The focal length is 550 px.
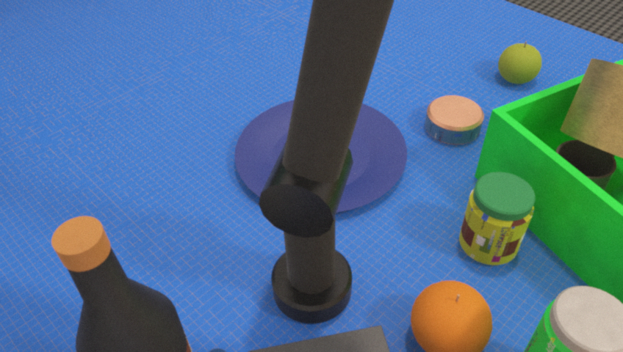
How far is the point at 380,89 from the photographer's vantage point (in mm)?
928

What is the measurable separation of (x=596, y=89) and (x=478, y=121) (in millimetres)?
189

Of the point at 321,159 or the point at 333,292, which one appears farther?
the point at 333,292

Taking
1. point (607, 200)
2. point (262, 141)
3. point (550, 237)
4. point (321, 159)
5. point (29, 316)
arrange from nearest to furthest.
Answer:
point (321, 159) → point (607, 200) → point (29, 316) → point (550, 237) → point (262, 141)

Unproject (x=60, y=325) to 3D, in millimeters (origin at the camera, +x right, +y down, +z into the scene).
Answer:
(-287, 172, 624)

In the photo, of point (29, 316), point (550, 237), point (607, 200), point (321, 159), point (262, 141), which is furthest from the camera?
point (262, 141)

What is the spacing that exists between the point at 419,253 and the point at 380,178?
0.127 m

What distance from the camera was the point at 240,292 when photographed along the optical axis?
2.133 ft

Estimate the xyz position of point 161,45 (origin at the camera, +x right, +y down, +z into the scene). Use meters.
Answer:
(-0.286, -0.249, 1.043)

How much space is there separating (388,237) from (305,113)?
322 millimetres

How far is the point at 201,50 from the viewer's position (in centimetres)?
102.8

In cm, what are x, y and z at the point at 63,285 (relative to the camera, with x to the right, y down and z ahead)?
(-30.1, 13.4, 66.3)

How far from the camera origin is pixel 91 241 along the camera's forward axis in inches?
12.84

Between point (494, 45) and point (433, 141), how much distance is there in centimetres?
30.6

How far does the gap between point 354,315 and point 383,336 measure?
78 millimetres

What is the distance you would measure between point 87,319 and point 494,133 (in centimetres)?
53.3

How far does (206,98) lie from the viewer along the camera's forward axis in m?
0.921

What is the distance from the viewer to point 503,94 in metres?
0.908

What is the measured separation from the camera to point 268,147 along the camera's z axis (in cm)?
82.2

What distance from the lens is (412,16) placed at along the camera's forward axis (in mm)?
1097

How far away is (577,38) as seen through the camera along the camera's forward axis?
1.024 metres

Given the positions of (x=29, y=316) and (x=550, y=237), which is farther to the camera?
(x=550, y=237)
